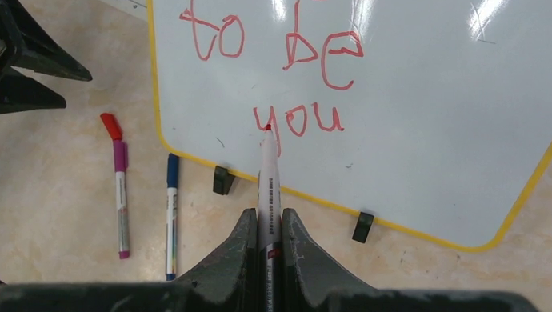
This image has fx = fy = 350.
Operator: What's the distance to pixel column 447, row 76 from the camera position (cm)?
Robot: 25
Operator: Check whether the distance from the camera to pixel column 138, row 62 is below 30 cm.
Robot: no
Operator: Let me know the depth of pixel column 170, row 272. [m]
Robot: 0.36
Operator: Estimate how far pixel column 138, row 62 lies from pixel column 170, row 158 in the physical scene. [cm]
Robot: 16
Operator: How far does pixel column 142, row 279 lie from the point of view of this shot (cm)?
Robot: 37
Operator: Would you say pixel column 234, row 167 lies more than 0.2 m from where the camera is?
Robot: yes
